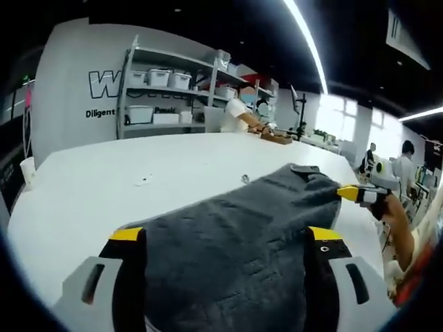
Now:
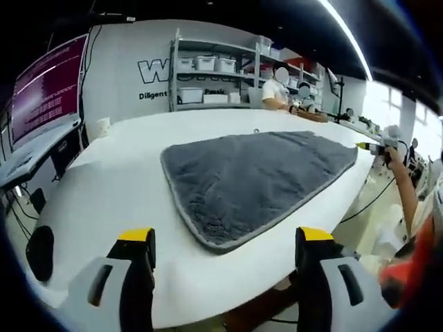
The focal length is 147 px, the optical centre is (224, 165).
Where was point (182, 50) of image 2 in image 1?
[135, 62]
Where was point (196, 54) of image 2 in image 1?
[150, 66]
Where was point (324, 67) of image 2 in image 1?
[278, 83]
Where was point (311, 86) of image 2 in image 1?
[267, 102]
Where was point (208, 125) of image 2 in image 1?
[167, 174]
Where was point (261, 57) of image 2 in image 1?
[218, 72]
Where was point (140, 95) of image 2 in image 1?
[87, 112]
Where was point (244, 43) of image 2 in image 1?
[202, 57]
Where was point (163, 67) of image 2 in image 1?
[113, 80]
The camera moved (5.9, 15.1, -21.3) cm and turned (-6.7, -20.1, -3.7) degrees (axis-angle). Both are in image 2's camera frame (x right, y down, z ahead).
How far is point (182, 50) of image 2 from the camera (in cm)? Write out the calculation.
Match in image 1: (135, 62)
Lens distortion: too large to triangulate
Depth by eye ≈ 203.5 cm
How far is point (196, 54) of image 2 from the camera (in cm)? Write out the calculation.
Match in image 1: (150, 66)
Lens distortion: too large to triangulate
Depth by eye ≈ 220.0 cm
